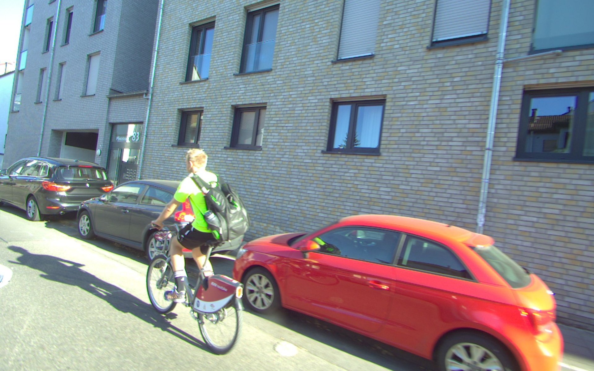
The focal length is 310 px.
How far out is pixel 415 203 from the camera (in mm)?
6065

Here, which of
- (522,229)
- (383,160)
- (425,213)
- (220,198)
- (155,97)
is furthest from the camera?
(155,97)

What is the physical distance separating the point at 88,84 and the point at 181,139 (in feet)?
26.5

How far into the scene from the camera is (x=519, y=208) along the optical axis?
5170 millimetres

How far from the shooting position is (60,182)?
7526mm

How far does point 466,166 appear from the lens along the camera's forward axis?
564 centimetres

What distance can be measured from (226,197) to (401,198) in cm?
449

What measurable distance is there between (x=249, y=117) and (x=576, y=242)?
783cm

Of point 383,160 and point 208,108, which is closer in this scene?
point 383,160

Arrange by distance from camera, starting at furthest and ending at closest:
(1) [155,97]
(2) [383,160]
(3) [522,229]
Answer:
(1) [155,97] → (2) [383,160] → (3) [522,229]

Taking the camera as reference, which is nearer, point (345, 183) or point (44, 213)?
point (345, 183)

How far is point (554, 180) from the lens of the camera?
4941 millimetres

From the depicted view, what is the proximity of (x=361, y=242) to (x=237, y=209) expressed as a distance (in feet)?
4.97

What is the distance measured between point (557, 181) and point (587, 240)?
0.96m

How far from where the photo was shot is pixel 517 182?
17.1 ft

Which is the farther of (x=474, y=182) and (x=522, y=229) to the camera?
(x=474, y=182)

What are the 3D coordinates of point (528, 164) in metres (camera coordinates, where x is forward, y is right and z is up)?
(5.14, 3.87, 0.48)

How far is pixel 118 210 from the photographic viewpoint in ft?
19.5

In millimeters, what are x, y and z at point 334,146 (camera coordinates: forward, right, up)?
(7696, 925, 1161)

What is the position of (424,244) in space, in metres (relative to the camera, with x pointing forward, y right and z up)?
(3.14, 1.30, -0.50)

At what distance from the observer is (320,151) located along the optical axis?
289 inches

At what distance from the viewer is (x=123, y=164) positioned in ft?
41.5

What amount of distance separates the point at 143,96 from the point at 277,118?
664 centimetres
